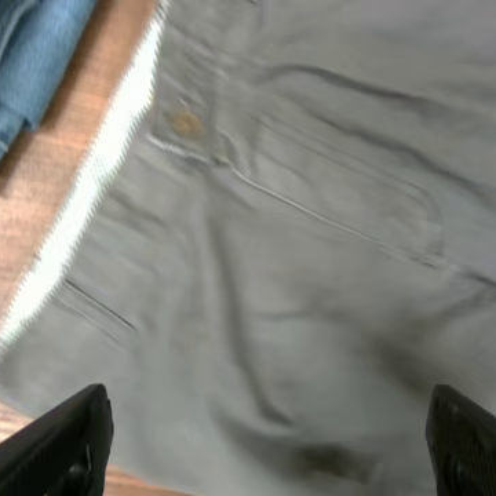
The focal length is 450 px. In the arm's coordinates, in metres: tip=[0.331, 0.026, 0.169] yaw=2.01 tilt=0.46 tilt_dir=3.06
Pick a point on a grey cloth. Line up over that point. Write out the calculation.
Grey cloth: at (403, 218)
Going straight down, the gripper lands at: (200, 285)
Gap right in the picture ≈ 0.137 m
Gap up in the picture ≈ 0.042 m
Picture right, in the arm's axes = (cos(yaw), sin(yaw)) = (cos(2.01), sin(2.01)) = (-0.425, 0.905)
Picture up, in the arm's axes = (-sin(yaw), cos(yaw)) = (-0.905, -0.425)
Move = gap right · picture right + gap up · picture up = 0.137 · (-0.425, 0.905) + 0.042 · (-0.905, -0.425) = (-0.096, 0.106) m
New position = tip + move = (0.331, 0.026) + (-0.096, 0.106) = (0.235, 0.132) m
Distance to move = √((-0.096)² + 0.106²) = 0.143 m
Lined up to begin with (within 0.02 m)? 0.143 ≥ 0.02, so no
